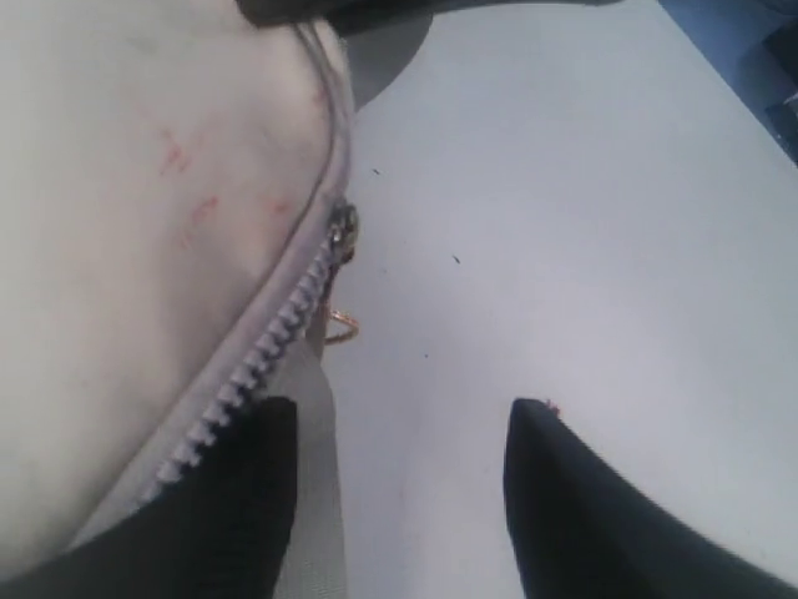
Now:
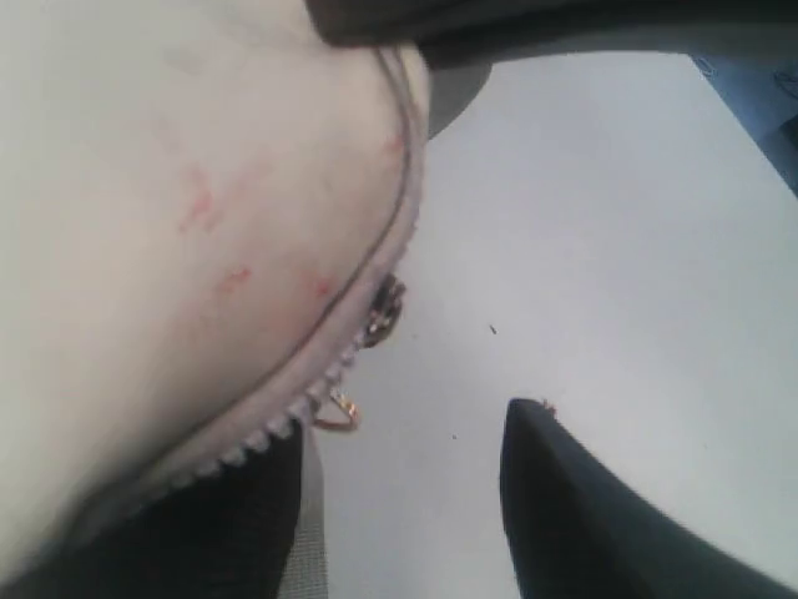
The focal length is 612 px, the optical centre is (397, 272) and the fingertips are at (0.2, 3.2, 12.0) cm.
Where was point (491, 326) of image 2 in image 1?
[455, 256]
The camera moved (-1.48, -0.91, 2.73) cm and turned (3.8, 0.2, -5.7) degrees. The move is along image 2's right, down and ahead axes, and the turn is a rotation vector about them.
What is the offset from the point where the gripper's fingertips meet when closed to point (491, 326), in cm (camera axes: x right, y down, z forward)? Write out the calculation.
In image 1: (455, 256)
Lens distortion: small
Corrected for the turn = (455, 256) rotated by (-3.8, -0.2, 5.7) degrees = (452, 302)
Disparity in x = 452 - 491 = -39 px
Pixels from centre = 452 - 397 = 55 px
Depth = (focal length * move right - pixels from centre * move ahead) / disparity = (612 * (-1.48) - 55 * 2.73) / (-39) = (-905.76 - 150.15) / (-39) = -1055.91 / (-39) = 27.1 cm
Right of the camera = (x - centre x) * depth / focal length = (491 - 397) * 27.1 / 612 = 4.2 cm
Down from the camera = (y - centre y) * depth / focal length = (326 - 272) * 27.1 / 612 = 2.4 cm
Offset = (right, down, depth) - fingertips = (4.2, 2.4, 27.1) - (0.2, 3.2, 12.0) = (4.0, -0.8, 15.1) cm
Between the fingers? no
